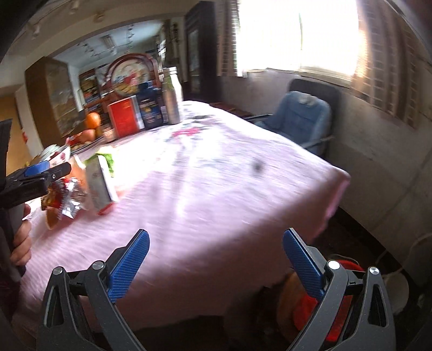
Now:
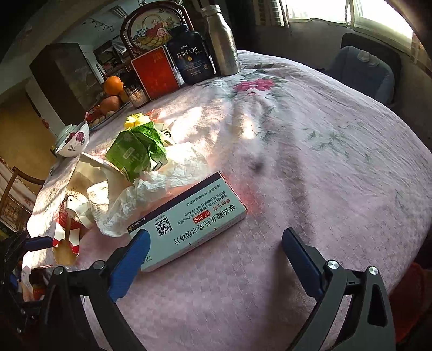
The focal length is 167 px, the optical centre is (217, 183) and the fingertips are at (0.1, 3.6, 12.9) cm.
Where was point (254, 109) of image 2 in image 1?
[174, 148]
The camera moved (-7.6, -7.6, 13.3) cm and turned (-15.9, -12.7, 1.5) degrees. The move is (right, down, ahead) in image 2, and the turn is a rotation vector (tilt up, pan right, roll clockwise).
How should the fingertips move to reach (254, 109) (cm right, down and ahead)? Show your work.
Match in image 1: (174, 148)
Lens distortion: too large to triangulate
Estimated depth ≈ 22.7 cm
Right of the camera ≈ 5.6 cm
Down from the camera ≈ -11.1 cm
From the fingertips = (right, down, depth) − fingertips = (5.6, -11.1, 22.7) − (0.1, 3.6, 12.9) = (5.5, -14.7, 9.8) cm
If I closed now, would that point be between the fingertips? no
